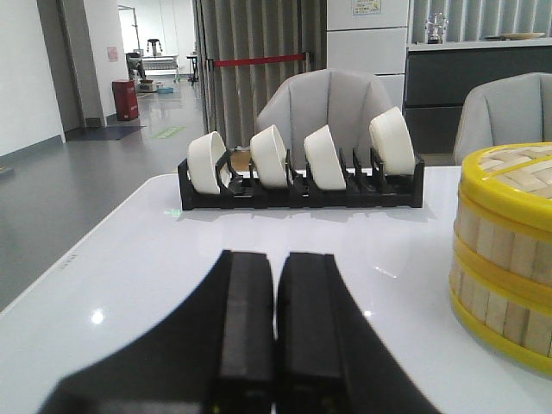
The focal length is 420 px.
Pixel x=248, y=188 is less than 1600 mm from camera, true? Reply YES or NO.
YES
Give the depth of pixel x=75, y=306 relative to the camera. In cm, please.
From the lens, pixel x=75, y=306 is about 47.0 cm away.
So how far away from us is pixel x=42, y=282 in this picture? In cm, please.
From the viewpoint of this photo, pixel x=42, y=282 is 52.1 cm away.
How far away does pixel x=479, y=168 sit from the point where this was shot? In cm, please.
Looking through the camera, pixel x=479, y=168 is about 39.7 cm away.
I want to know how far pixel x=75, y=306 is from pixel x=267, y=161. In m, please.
From pixel x=75, y=306 to pixel x=267, y=161 it is 0.361 m.
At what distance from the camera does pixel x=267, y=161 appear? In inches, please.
The depth of pixel x=267, y=161 is 27.9 in.
